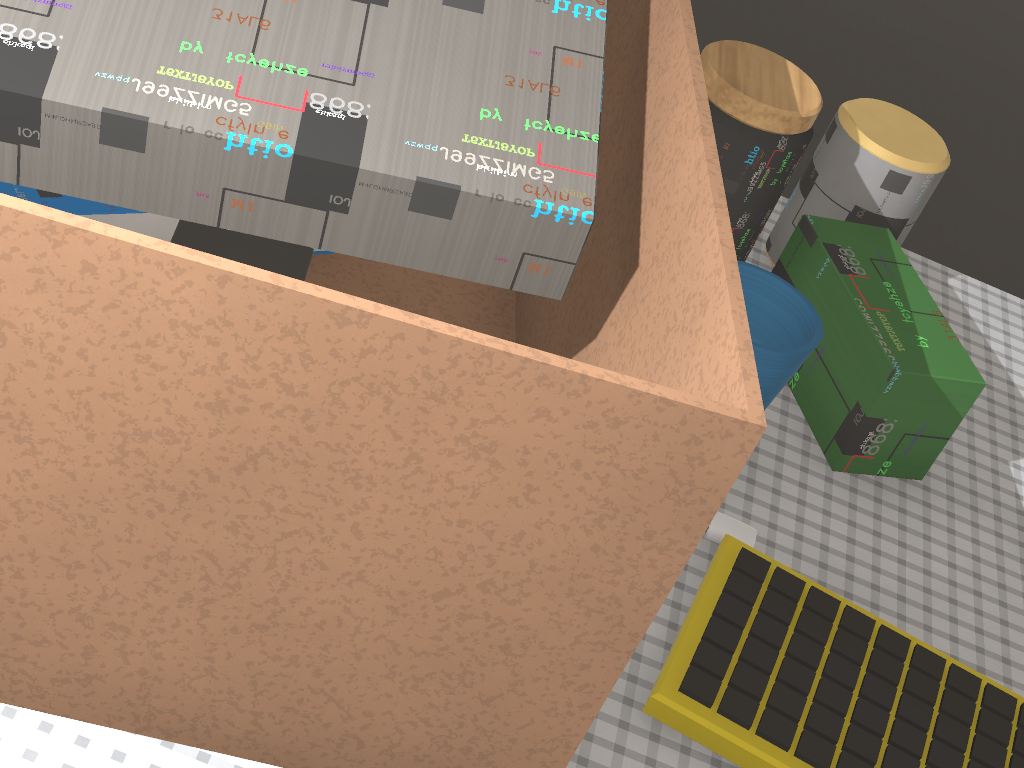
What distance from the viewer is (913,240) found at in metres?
3.276

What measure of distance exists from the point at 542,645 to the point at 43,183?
0.280 metres

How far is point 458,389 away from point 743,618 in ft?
0.992

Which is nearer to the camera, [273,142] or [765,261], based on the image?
[273,142]

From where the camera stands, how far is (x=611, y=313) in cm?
79.7

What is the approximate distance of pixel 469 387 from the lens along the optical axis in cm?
58.5

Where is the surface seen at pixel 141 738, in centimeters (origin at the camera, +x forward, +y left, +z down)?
(68.8, 14.1, 13.5)

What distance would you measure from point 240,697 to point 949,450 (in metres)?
0.516

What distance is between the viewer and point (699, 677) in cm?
79.8

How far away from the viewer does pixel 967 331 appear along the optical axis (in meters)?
1.158

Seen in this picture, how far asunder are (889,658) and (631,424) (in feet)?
1.040

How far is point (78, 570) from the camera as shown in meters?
0.635

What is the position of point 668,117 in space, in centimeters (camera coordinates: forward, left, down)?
(79.6, -6.9, -11.7)

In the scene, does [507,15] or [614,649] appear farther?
[507,15]

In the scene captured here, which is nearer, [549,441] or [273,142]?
[549,441]

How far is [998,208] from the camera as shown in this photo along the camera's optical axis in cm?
350.6

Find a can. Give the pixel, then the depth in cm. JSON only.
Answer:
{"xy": [867, 172], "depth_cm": 106.3}

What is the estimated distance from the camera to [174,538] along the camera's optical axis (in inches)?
24.63
